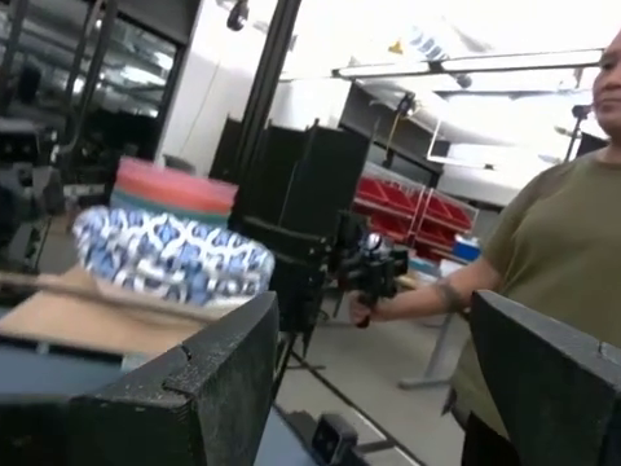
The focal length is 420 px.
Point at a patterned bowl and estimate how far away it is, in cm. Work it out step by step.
Pixel: (167, 258)
Opposite edges: (73, 236), (268, 279)
Size in pixels = √((268 − 73)² + (279 − 236)²) = 200 px
Real size ≈ 16.8 cm
Depth = focal length × real size / size in pixels = 420 × 16.8 / 200 = 35.3 cm
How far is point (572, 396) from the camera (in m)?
0.067
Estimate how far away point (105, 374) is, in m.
0.298
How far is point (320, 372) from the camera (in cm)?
352.7
